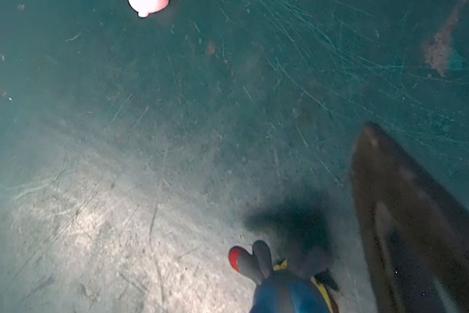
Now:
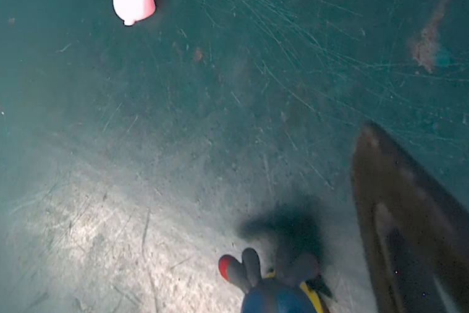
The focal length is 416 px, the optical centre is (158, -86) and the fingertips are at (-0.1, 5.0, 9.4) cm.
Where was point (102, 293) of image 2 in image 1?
[108, 280]
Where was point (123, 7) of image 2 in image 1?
out of view
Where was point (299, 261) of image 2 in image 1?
[311, 254]
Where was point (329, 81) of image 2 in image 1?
[341, 80]
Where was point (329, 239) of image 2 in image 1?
[337, 234]
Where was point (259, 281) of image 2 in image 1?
[271, 272]
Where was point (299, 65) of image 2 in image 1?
[312, 63]
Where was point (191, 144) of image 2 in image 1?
[201, 137]
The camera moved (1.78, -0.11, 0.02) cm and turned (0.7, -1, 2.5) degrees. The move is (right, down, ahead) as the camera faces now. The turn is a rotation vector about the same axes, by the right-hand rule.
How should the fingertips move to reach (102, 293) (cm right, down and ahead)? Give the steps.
Match in image 1: (108, 280)
Lens distortion: small
Corrected for the turn = (108, 280) rotated by (-0.7, 1, -2.5) degrees = (131, 290)
Disparity in x = 131 - 102 = 29 px
Pixels from centre = 131 - 158 = -27 px
Depth = (focal length * move right - pixels from centre * move ahead) / disparity = (416 * 1.78 - (-27) * 0.02) / 29 = (740.48 - (-0.54)) / 29 = 741.02 / 29 = 25.6 cm
Right of the camera ≈ -3.4 cm
Down from the camera ≈ 21.9 cm
Offset = (right, down, depth) - fingertips = (-3.4, 21.9, 25.6) - (-0.1, 5.0, 9.4) = (-3.3, 16.9, 16.2) cm
Between the fingers? no
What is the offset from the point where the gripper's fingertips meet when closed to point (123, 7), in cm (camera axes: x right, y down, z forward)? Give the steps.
Match in image 1: out of view, so can't triangulate
Estimated depth ≈ 29.6 cm
Right of the camera ≈ -2.5 cm
Down from the camera ≈ 6.1 cm
Offset = (right, down, depth) - fingertips = (-2.5, 6.1, 29.6) - (-0.1, 5.0, 9.4) = (-2.4, 1.1, 20.2) cm
Between the fingers? no
